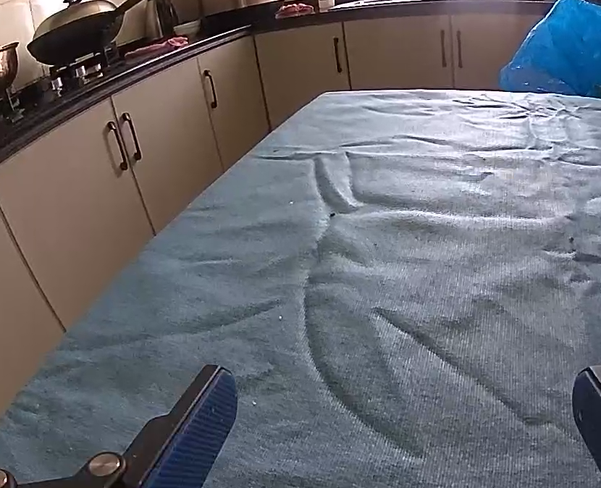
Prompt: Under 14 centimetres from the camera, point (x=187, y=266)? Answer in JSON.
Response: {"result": false}

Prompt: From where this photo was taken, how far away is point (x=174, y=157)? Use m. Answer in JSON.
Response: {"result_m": 1.242}

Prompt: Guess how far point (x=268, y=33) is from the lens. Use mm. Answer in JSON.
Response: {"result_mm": 1514}

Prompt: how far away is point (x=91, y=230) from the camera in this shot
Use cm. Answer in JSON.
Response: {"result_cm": 97.5}

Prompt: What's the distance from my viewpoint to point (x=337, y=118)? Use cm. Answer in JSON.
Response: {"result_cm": 51.0}

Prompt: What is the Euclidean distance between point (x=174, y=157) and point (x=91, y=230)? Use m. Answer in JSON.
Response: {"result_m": 0.366}

